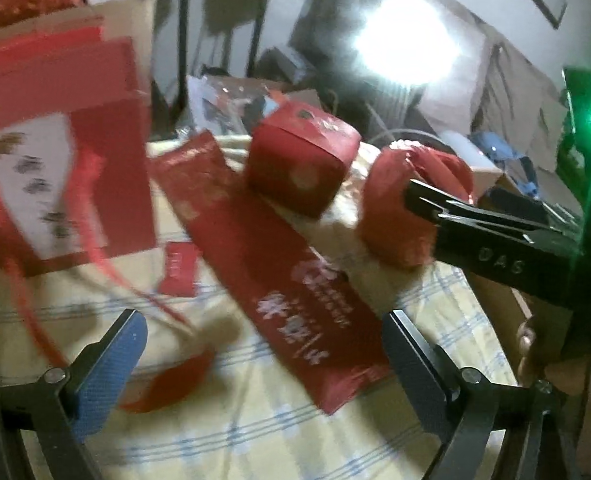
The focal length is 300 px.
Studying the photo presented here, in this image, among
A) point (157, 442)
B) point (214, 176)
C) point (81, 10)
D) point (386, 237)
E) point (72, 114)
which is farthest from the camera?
point (81, 10)

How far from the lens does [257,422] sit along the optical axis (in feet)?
0.477

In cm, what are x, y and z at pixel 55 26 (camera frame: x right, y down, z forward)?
(-40.5, -37.5, 28.7)

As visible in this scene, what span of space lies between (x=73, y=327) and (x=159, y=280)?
67 millimetres

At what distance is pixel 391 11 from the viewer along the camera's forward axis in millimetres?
627

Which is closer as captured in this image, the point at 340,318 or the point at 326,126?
the point at 340,318

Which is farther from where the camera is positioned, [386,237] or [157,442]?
[386,237]

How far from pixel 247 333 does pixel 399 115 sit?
0.514 meters

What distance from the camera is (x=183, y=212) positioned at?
0.687ft

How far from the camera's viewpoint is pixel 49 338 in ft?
0.426

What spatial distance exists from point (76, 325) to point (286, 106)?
0.227 m

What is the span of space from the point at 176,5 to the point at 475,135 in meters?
1.094

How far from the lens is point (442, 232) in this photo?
0.114 metres

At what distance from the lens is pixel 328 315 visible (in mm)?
180

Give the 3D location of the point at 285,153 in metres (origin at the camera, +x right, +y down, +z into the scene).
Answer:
(-0.007, -0.062, 0.208)

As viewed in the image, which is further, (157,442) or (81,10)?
(81,10)

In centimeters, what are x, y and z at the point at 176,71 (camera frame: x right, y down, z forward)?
(-37.8, -55.4, 81.3)

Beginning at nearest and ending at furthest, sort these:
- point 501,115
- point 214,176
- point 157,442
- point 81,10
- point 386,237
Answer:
point 157,442
point 386,237
point 214,176
point 81,10
point 501,115

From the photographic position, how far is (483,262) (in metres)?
0.107

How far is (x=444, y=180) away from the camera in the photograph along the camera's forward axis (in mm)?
197

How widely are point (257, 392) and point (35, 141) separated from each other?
0.173 metres

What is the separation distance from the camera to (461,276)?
259mm

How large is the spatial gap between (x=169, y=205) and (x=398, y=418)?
228mm
